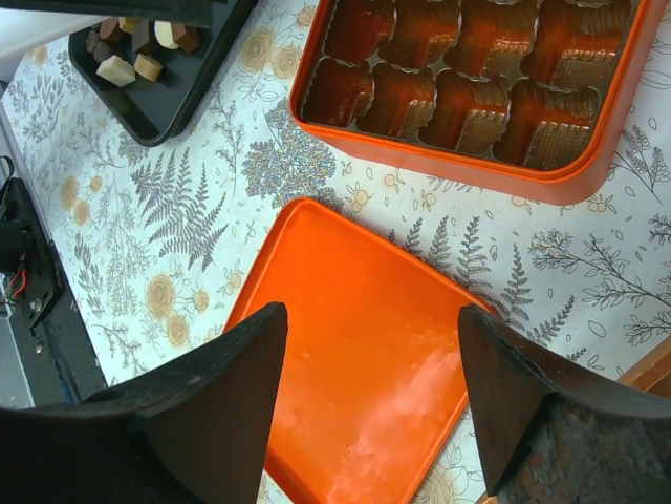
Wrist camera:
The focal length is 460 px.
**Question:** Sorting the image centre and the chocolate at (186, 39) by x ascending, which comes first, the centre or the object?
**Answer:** the object

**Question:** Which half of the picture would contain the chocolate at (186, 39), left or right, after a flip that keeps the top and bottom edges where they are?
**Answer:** right

